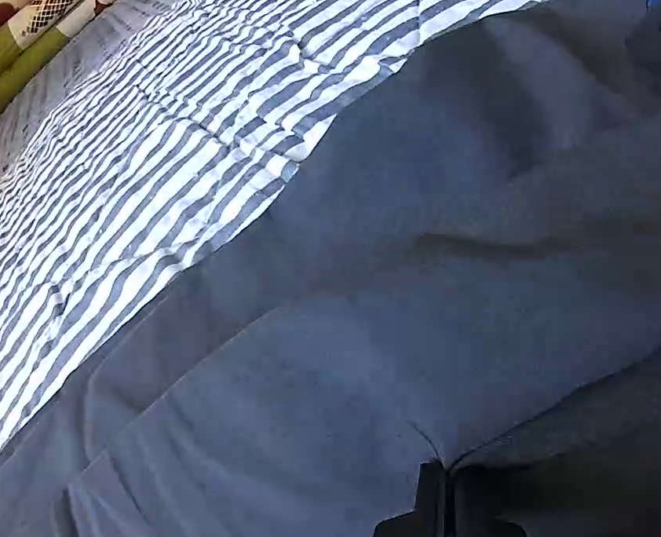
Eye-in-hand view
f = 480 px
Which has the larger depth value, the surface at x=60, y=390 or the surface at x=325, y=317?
the surface at x=60, y=390
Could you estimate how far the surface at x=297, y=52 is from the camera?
255 millimetres
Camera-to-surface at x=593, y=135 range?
121 millimetres
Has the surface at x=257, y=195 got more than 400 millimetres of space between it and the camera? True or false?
false
